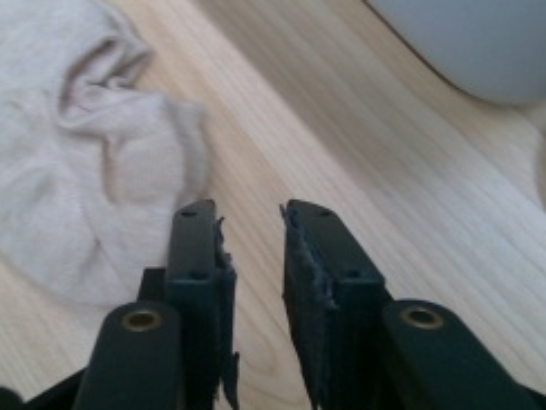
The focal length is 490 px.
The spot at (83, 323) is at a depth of 0.158 m.
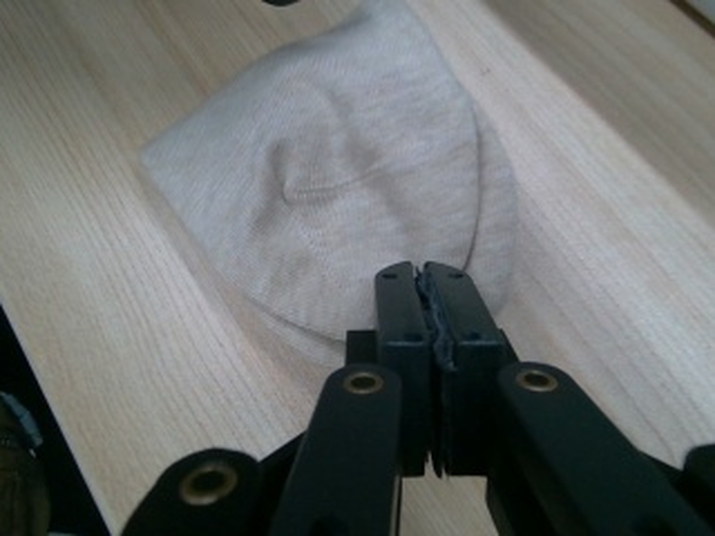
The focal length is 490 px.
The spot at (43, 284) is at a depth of 0.146 m.
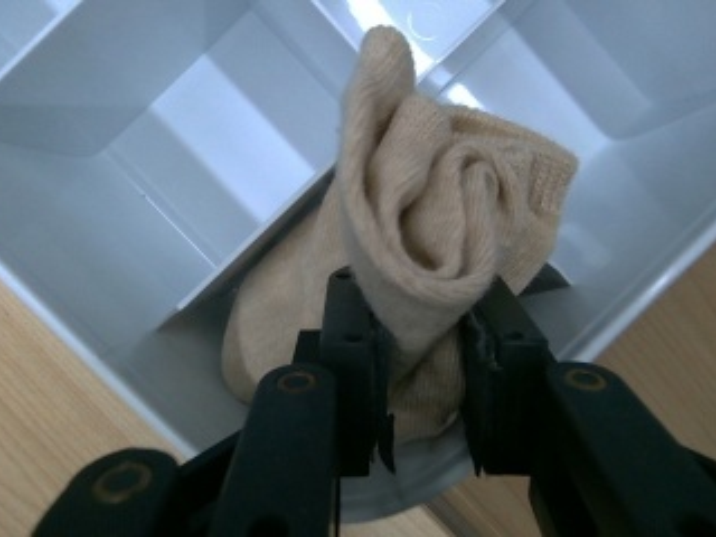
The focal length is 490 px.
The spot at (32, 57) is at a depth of 0.106 m.
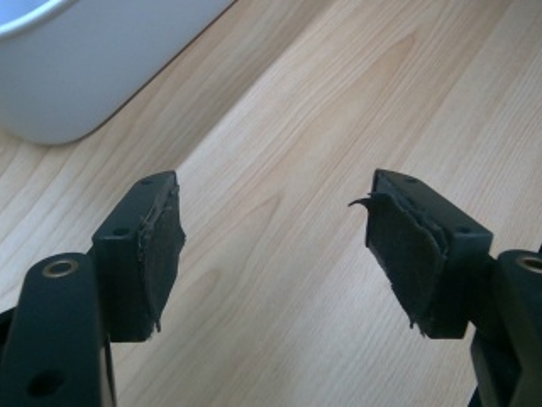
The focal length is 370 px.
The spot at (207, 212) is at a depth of 0.180 m.
